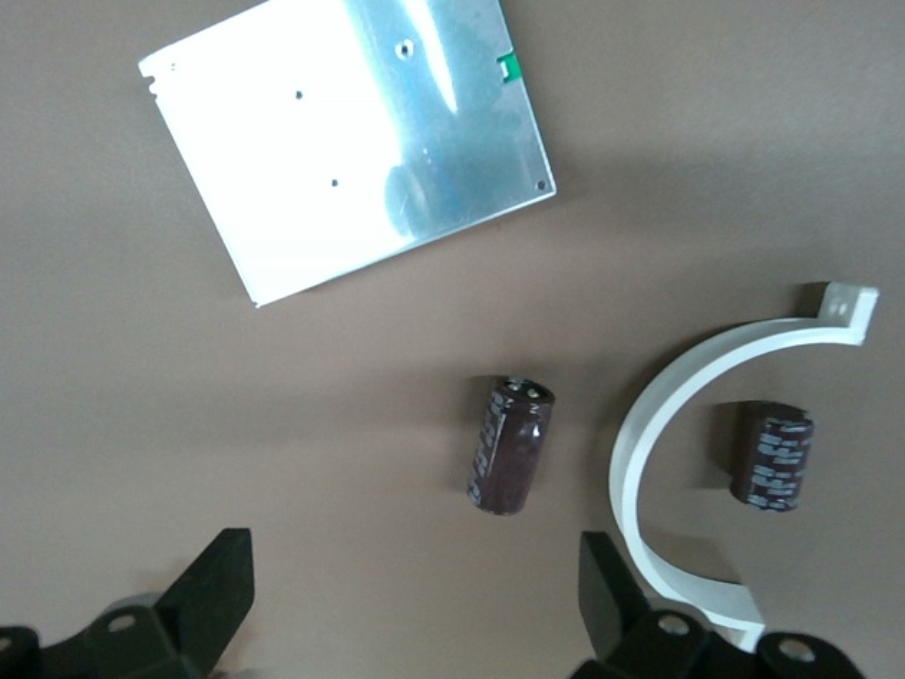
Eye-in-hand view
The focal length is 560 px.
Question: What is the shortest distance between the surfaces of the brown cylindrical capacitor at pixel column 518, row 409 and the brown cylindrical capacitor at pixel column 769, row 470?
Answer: 9 centimeters.

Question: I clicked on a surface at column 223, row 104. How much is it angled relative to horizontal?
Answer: 1 degree.

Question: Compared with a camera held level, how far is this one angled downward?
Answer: 73 degrees.

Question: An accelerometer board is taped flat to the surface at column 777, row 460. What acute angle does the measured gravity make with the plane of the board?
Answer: 72 degrees.

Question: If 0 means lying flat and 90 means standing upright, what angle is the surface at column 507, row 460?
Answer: 3 degrees.

